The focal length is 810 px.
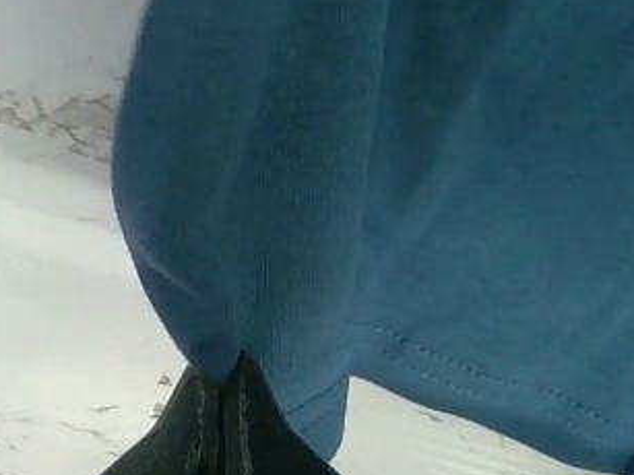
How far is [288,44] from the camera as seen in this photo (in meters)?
0.145

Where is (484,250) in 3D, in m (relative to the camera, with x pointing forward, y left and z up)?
(0.183, -0.036, -0.003)

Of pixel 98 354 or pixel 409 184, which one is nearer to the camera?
pixel 409 184

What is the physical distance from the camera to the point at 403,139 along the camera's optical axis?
16.8cm

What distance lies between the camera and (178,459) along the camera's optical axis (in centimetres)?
9.3

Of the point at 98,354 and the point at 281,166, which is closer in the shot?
the point at 281,166

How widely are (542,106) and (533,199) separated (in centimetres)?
2.1

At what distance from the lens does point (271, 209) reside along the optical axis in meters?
0.148

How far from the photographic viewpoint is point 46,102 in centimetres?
16.9

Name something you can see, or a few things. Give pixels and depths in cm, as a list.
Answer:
- teal-blue t-shirt [490, 85]: 16.0 cm

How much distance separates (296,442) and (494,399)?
4.66 inches

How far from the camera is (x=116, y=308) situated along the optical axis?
0.204m

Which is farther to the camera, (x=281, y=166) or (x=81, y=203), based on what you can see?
(x=81, y=203)

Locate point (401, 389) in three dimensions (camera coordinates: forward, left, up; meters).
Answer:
(0.207, -0.021, -0.039)

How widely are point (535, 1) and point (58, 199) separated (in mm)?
109

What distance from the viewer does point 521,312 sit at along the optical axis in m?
0.193

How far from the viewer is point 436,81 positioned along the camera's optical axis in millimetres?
161
